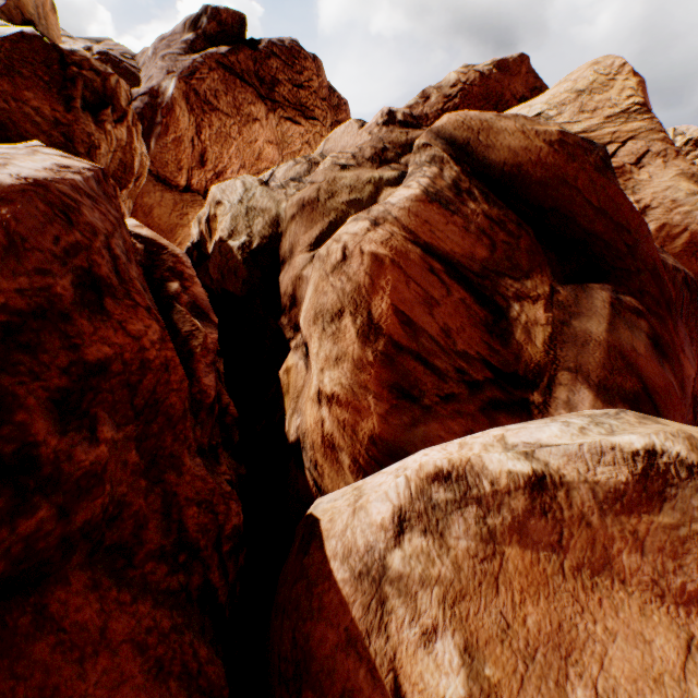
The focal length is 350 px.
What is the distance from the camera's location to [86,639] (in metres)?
2.53

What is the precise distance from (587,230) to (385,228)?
15.9 ft

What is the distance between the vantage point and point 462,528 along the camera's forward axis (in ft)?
10.3

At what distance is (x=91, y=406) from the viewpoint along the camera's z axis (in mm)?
2898

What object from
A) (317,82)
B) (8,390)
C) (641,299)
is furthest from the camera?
(317,82)

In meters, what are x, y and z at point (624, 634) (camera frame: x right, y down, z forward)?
(2.16, 2.24, 2.74)

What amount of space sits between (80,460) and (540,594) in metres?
3.89

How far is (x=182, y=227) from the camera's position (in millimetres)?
26312

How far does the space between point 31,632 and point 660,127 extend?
46029 mm

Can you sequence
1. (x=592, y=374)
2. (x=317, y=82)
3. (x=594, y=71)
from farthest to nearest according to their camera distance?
(x=594, y=71)
(x=317, y=82)
(x=592, y=374)

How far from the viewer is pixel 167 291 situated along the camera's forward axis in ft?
18.9

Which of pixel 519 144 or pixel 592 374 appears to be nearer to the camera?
pixel 592 374

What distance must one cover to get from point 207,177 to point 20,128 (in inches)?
804

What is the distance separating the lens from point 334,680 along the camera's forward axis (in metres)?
3.00

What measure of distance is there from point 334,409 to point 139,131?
39.8 feet

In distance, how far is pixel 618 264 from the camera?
7.80 metres

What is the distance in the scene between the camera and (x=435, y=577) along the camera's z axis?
10.0 ft

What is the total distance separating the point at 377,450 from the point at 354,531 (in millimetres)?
1992

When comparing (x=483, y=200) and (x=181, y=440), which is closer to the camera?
(x=181, y=440)

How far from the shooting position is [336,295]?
238 inches

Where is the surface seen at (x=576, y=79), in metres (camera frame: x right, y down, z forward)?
(22.54, -26.76, 34.59)

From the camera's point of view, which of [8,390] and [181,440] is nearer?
[8,390]

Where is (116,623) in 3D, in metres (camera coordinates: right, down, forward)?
(-1.86, 2.20, 2.79)
